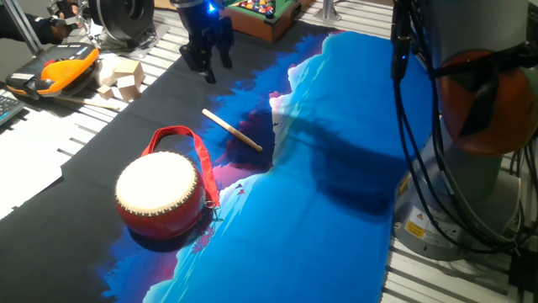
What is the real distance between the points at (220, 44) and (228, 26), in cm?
4.0
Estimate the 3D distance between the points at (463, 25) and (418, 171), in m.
0.31
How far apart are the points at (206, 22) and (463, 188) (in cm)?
53.9
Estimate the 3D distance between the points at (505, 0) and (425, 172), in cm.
32.5
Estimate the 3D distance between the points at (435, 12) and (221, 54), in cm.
47.1
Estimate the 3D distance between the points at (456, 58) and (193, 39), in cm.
46.9
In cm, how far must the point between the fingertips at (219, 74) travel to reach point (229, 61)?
3.5
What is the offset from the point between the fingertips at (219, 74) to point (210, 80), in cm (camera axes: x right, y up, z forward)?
-1.5, -1.8, -3.1
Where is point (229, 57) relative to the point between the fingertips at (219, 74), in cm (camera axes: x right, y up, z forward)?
2.2, 3.5, -0.4
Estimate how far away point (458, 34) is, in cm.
46.7
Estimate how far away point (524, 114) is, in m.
0.46
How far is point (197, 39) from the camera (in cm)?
74.1
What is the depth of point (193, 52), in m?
0.74
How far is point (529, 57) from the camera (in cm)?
44.9
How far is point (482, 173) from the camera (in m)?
0.53
